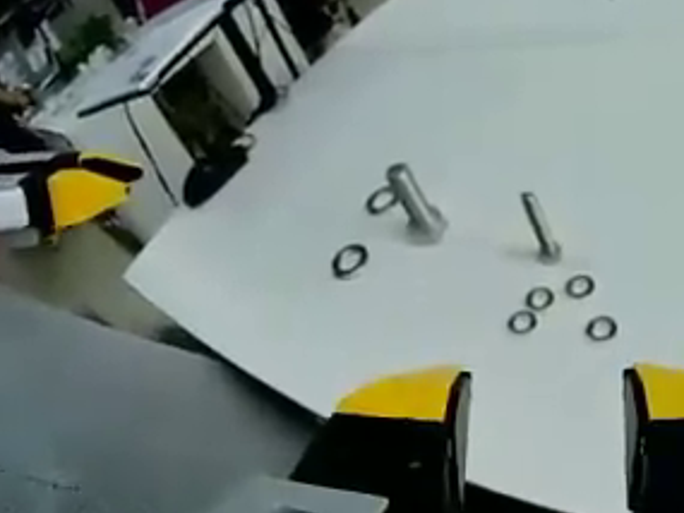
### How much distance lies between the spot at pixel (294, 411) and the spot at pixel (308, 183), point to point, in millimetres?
270

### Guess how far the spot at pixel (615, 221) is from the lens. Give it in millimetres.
316

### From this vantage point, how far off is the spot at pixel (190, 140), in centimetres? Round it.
215

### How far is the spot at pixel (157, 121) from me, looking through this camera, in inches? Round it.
80

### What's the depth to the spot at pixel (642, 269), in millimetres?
283

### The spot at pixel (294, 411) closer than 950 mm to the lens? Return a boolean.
true

